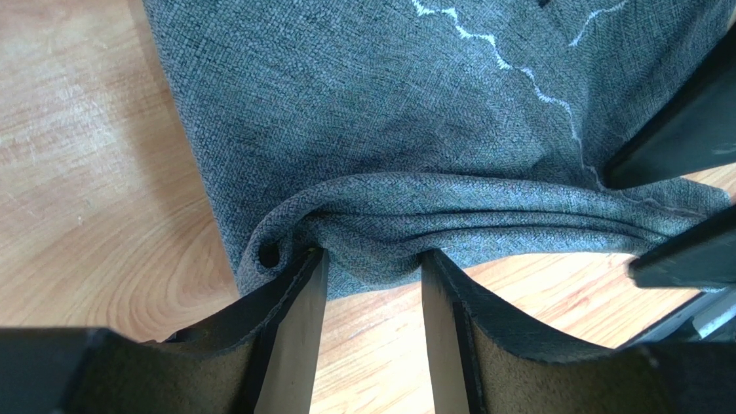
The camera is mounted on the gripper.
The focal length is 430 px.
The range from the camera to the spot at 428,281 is 12.4cm.
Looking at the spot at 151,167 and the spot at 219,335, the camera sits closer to the spot at 219,335.
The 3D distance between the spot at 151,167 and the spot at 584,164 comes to 16.3cm.
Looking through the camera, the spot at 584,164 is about 17.6cm away.
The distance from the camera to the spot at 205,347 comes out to 6.3cm.
